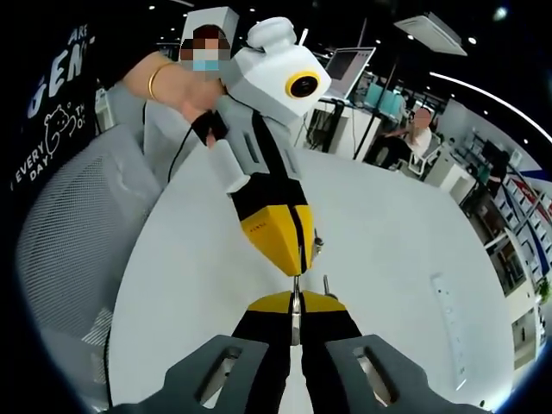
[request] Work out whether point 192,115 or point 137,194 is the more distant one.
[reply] Point 137,194
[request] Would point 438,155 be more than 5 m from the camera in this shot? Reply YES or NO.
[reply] NO
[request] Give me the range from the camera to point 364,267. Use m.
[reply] 0.28 m
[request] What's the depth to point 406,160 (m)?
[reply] 1.98 m
